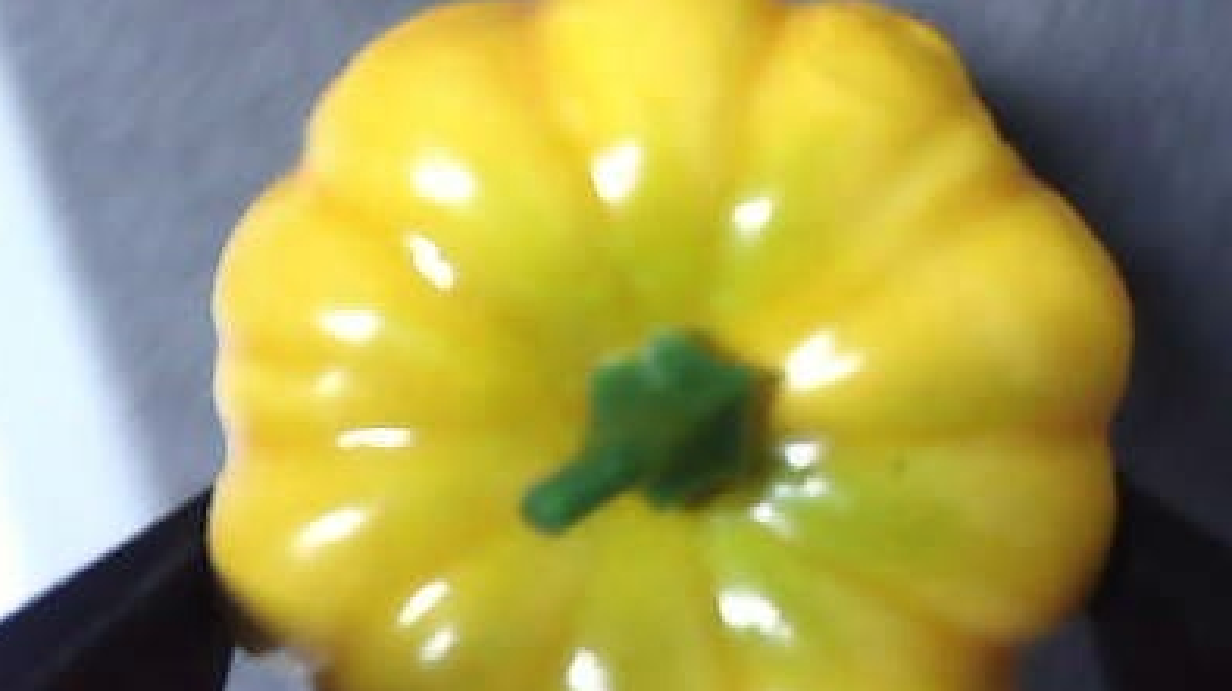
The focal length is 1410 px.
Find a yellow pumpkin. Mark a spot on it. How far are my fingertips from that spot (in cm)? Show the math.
Where the fingertips would meet: pixel (671, 531), depth ≈ 12.3 cm
Yellow pumpkin: pixel (667, 386), depth ≈ 9.3 cm
Ahead = object depth − fingertip depth = 9.3 − 12.3 = -3.0 cm
Right of the fingertips ≈ 0.0 cm
Down from the fingertips ≈ -1.7 cm
Distance = √(ahead² + right² + down²) = √((-3.0)² + 0.0² + (-1.7)²) = 3.4 cm
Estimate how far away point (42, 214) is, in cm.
16.9
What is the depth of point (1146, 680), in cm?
10.6
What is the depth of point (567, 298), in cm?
9.7
